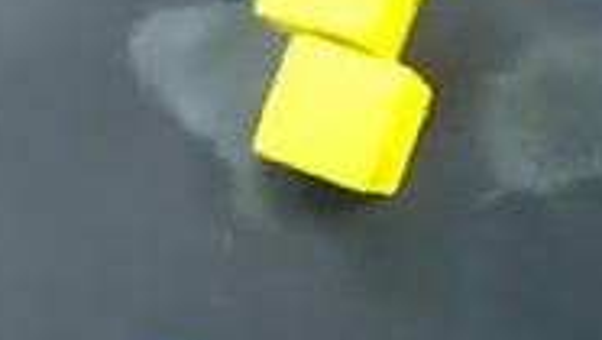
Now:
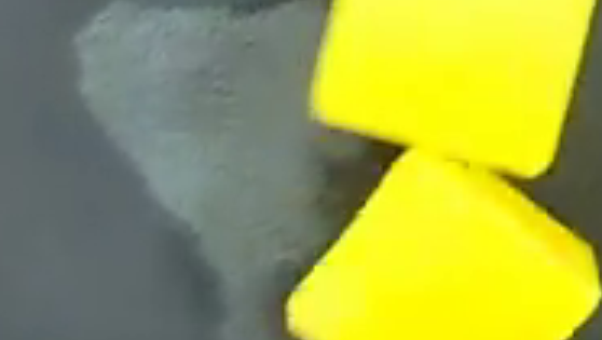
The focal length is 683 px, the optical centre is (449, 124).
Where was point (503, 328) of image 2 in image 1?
[385, 114]
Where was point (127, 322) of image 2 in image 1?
[170, 212]
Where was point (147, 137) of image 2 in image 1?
[177, 87]
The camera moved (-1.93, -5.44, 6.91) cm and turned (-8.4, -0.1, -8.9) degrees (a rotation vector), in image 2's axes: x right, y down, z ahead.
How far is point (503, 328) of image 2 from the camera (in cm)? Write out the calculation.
Same point in image 1: (385, 114)
Lens distortion: too large to triangulate
Depth ≈ 8.7 cm
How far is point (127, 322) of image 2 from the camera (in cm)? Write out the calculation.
Same point in image 1: (170, 212)
Lens distortion: too large to triangulate
Depth ≈ 12.2 cm
